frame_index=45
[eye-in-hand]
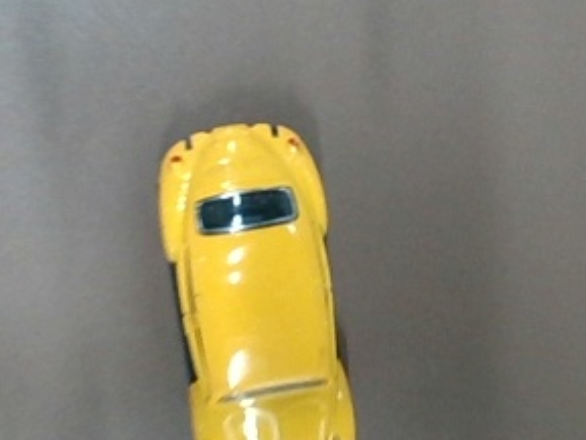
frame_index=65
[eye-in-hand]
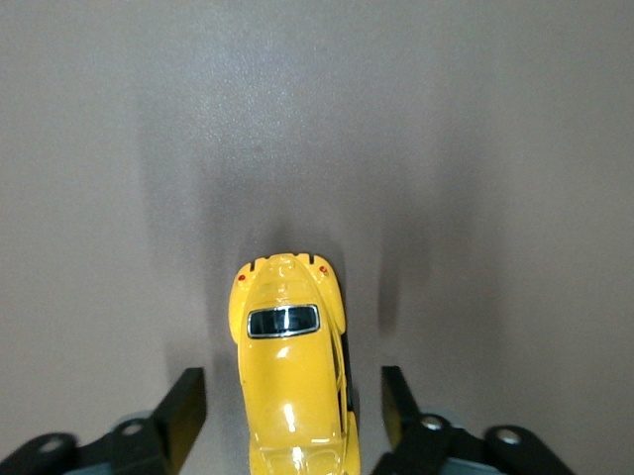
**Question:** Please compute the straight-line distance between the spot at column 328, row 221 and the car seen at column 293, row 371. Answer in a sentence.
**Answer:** From the spot at column 328, row 221 to the car seen at column 293, row 371 it is 0.065 m.

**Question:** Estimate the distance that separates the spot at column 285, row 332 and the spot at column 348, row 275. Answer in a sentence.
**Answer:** The actual distance between the spot at column 285, row 332 and the spot at column 348, row 275 is close to 0.044 m.

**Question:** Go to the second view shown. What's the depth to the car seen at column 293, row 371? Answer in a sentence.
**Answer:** From where the picture was taken, the car seen at column 293, row 371 is about 0.143 m away.

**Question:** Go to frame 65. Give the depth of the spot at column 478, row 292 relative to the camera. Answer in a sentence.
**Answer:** The spot at column 478, row 292 is at a depth of 0.176 m.

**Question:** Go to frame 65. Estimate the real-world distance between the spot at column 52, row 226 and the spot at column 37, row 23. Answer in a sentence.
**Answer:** The straight-line distance between the spot at column 52, row 226 and the spot at column 37, row 23 is 0.084 m.

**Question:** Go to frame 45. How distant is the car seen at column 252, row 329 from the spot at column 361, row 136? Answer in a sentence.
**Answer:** The estimated distance from the car seen at column 252, row 329 to the spot at column 361, row 136 is 0.070 m.

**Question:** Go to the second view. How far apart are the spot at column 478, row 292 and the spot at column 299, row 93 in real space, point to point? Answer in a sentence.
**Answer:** The 3D distance between the spot at column 478, row 292 and the spot at column 299, row 93 comes to 0.120 m.

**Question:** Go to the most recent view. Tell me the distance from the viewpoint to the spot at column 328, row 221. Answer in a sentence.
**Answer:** In camera coordinates, the spot at column 328, row 221 has a depth of 0.170 m.

